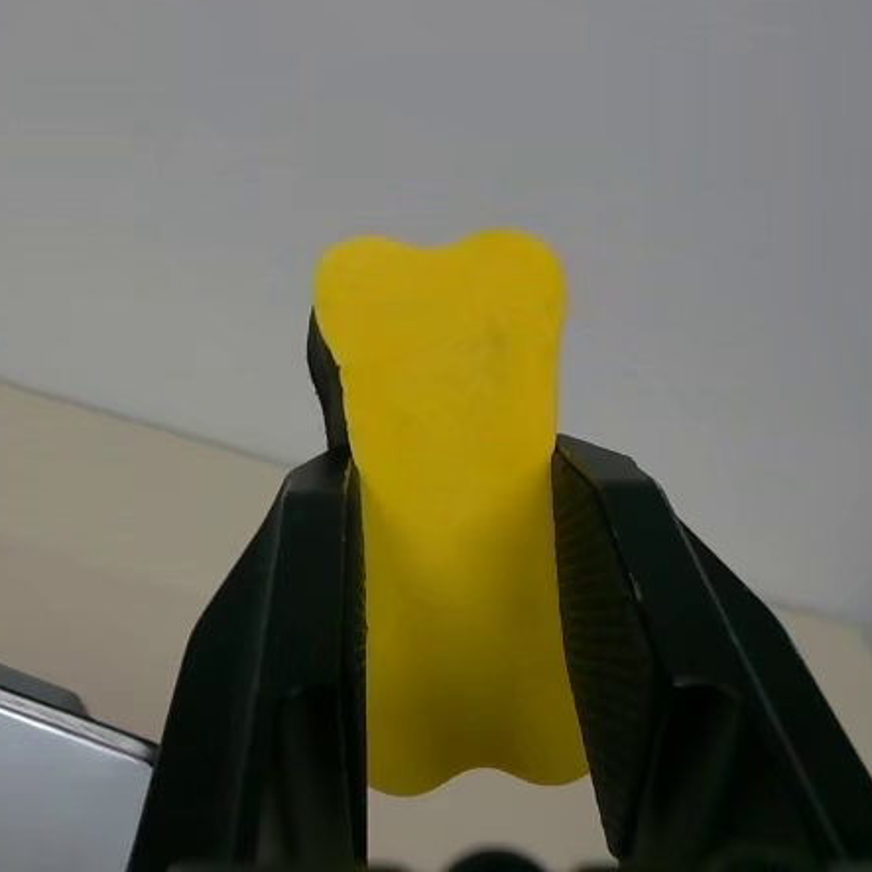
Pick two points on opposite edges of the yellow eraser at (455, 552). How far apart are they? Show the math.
Physical size ~ 6.4 cm
Opposite edges: (437, 247), (468, 768)
Size in pixels = sqrt((468 - 437)**2 + (768 - 247)**2) = 522 px
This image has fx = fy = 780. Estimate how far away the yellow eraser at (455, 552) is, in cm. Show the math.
Depth = focal length * physical size / size in pixels = 780 * 6.4 / 522 = 9.6 cm
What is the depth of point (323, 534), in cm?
7.6
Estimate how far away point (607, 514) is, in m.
0.076
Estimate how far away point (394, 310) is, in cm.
9.8
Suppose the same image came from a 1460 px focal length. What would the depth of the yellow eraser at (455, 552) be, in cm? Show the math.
Depth = focal length * physical size / size in pixels = 1460 * 6.4 / 522 = 17.9 cm
